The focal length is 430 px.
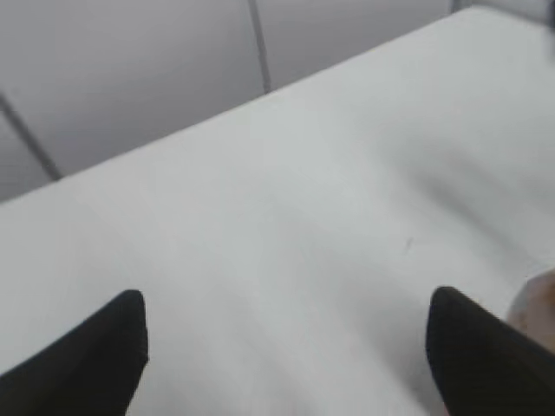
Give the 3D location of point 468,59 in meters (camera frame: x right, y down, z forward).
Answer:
(0.232, -0.163, 0.523)

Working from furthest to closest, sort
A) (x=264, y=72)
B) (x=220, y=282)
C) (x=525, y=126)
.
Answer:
1. (x=264, y=72)
2. (x=525, y=126)
3. (x=220, y=282)

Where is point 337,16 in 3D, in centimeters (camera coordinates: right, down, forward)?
(8.1, -23.7, 57.2)

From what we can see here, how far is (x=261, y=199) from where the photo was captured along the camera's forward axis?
0.384 m

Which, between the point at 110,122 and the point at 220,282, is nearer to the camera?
the point at 220,282

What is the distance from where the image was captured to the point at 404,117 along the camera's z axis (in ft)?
1.508

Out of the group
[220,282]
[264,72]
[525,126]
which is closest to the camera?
[220,282]

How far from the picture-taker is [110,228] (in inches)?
14.76

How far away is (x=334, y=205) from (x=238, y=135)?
134 mm

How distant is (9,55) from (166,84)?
0.501 ft

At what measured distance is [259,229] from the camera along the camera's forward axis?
0.363 metres

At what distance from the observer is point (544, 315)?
18.1 centimetres

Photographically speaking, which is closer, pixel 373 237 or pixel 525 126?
pixel 373 237

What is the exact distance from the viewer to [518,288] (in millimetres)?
327

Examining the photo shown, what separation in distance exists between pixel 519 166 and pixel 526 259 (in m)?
0.106

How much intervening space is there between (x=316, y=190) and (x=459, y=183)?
0.437ft

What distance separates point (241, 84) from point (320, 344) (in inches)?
14.44

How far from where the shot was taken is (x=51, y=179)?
49.3 centimetres

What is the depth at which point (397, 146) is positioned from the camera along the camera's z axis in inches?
16.90

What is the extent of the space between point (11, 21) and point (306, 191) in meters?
0.315

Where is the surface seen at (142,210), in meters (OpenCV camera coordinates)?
(-0.122, 0.015, 0.386)

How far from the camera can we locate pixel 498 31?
560 millimetres

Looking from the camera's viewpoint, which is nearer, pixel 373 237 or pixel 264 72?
pixel 373 237
